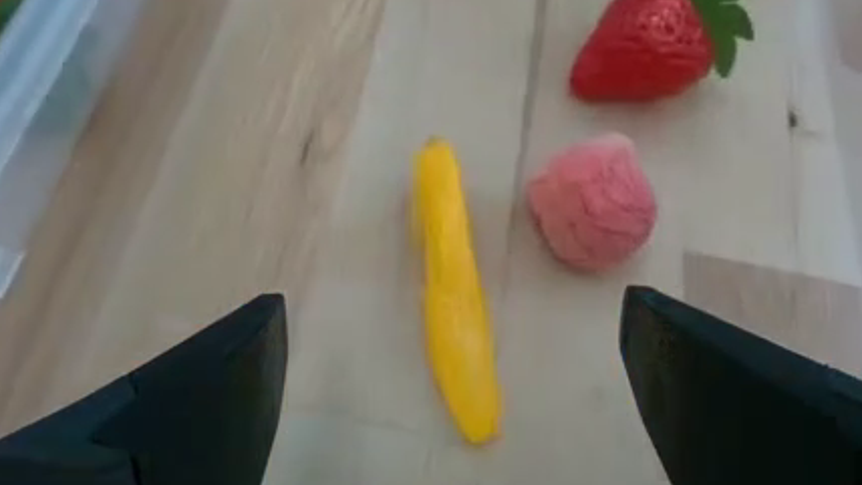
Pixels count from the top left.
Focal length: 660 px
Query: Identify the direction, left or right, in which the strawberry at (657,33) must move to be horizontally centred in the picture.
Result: left
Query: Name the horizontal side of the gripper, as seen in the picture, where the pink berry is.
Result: right
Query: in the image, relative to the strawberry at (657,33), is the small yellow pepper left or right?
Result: left
